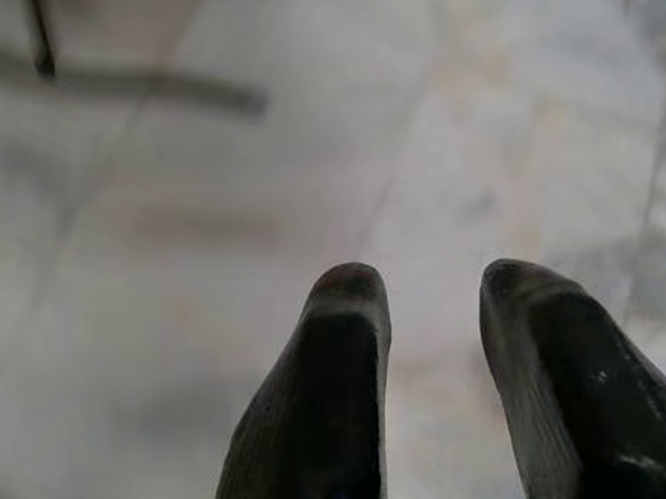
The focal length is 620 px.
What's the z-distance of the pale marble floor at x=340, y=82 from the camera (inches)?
33
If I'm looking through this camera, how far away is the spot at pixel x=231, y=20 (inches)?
34
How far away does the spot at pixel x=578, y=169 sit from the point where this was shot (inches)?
31
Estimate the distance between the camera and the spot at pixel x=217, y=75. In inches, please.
33
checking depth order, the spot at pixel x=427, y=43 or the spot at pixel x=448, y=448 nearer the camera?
spot at pixel x=448, y=448
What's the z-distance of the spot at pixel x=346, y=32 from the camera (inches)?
33
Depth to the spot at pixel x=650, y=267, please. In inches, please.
29
